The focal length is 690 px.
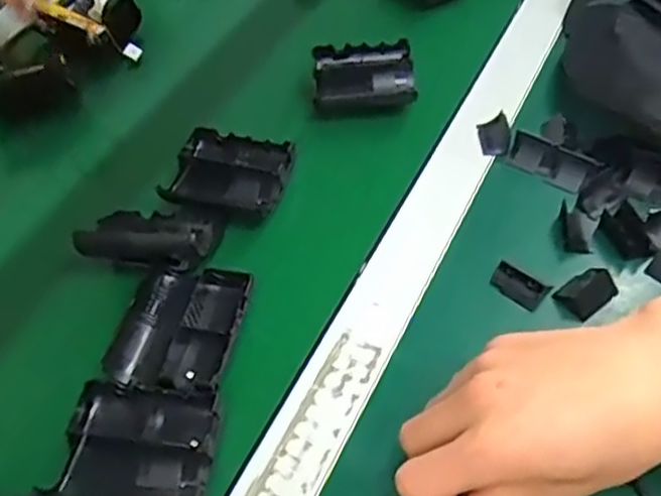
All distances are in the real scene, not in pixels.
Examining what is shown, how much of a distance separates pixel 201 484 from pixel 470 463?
14.3 cm

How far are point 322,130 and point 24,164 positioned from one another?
27.6cm

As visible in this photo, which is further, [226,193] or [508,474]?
[226,193]

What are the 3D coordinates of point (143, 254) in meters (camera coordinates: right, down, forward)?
(-0.115, 0.004, 0.426)

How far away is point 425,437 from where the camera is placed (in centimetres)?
32.4

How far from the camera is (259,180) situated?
0.469m

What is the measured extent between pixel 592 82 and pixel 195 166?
28.3 cm

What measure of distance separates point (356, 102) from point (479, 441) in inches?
11.51

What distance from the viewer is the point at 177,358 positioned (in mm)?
400

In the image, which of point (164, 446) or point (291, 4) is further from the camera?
point (291, 4)

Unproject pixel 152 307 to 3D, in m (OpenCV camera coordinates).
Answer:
(-0.111, 0.037, 0.432)

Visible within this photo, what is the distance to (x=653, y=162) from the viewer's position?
460mm

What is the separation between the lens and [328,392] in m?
0.392

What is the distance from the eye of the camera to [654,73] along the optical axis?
18.75 inches

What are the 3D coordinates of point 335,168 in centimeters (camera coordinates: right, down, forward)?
(0.4, -6.3, 55.0)

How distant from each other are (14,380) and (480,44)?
2.115 feet

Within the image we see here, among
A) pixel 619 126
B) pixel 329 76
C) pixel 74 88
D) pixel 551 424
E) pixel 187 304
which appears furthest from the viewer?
pixel 74 88

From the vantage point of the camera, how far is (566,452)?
286 millimetres

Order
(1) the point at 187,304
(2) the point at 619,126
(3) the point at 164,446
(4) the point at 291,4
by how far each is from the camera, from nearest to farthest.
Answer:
(3) the point at 164,446
(1) the point at 187,304
(2) the point at 619,126
(4) the point at 291,4

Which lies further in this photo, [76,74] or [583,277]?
[76,74]

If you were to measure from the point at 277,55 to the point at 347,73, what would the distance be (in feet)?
0.765

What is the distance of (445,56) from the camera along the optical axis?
0.638 metres

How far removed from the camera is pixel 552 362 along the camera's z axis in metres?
0.304
